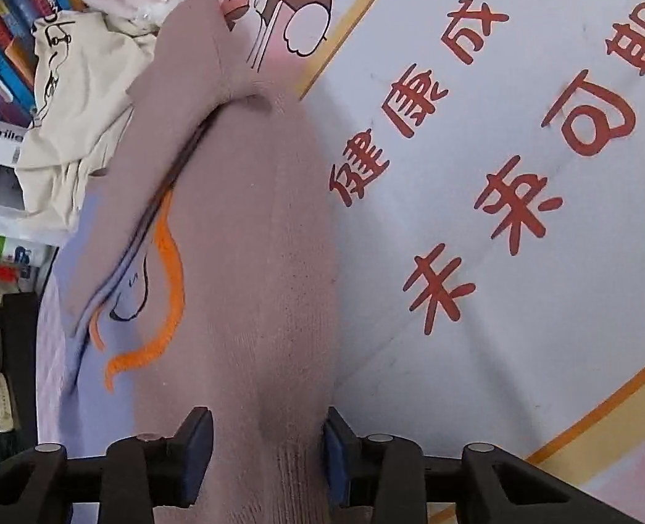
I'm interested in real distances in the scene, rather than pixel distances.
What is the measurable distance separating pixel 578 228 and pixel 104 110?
489mm

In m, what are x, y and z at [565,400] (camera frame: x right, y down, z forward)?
(0.064, 0.033, 0.104)

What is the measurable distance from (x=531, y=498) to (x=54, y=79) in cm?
61.0

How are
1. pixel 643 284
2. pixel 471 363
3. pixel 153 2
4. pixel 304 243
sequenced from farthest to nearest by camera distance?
pixel 153 2 > pixel 304 243 > pixel 471 363 > pixel 643 284

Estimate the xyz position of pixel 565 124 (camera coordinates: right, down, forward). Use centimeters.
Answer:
(7.3, -4.1, 11.9)

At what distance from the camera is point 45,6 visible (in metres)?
0.434

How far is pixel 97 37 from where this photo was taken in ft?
1.353

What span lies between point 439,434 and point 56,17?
59.2cm

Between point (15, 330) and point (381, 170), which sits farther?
point (15, 330)

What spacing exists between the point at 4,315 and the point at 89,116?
431 millimetres

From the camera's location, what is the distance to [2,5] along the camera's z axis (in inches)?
16.13

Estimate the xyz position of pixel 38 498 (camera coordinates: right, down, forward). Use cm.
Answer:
(-4.6, 3.8, 5.8)

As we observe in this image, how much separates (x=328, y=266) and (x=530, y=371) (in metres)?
0.077

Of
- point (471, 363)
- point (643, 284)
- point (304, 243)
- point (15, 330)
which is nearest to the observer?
point (643, 284)

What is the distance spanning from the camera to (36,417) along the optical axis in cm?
58.0

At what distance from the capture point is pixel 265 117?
0.212m

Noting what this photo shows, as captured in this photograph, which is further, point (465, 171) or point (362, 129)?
point (362, 129)

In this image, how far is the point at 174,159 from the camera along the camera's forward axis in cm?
25.2

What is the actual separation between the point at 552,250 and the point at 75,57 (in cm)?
52.8

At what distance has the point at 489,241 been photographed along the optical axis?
0.132 m

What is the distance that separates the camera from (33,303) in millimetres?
702

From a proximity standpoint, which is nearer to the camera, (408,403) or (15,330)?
(408,403)

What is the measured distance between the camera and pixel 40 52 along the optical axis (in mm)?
460
